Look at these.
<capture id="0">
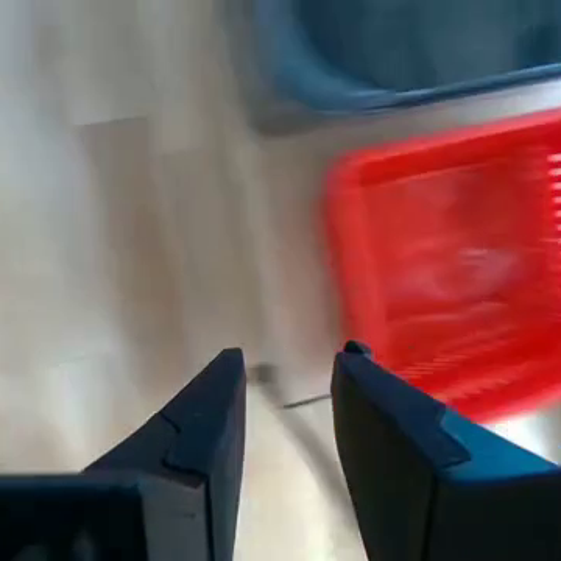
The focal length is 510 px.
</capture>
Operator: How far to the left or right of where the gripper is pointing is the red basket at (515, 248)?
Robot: Looks like 15.3 cm to the right.
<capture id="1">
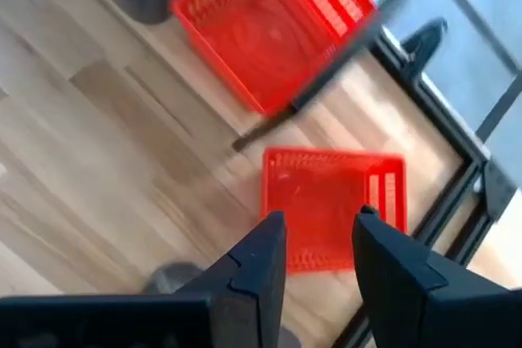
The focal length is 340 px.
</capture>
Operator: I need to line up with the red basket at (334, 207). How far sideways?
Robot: It's 4.0 cm to the right.
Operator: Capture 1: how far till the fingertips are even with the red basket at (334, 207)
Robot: The red basket at (334, 207): 24.9 cm.
